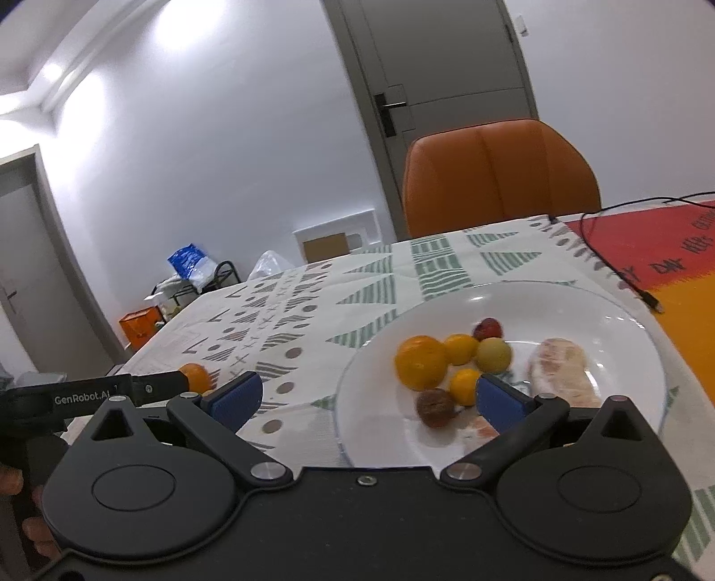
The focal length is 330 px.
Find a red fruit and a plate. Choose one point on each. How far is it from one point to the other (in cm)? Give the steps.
Red fruit: pixel (488, 329), depth: about 23.4 cm
Plate: pixel (559, 300), depth: about 22.4 cm
Difference across the image: about 6.0 cm
Depth difference = 23.4 - 22.4 = 1.0 cm
Distance = sqrt(difference across the image^2 + depth difference^2) = sqrt(6.0^2 + 1.0^2) = 6.1 cm
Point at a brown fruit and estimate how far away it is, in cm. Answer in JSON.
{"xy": [436, 407], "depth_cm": 18.9}
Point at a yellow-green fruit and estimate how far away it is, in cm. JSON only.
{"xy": [494, 355], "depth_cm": 20.9}
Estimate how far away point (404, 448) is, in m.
0.18
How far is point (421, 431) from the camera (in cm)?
19.7
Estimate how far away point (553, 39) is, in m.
0.86
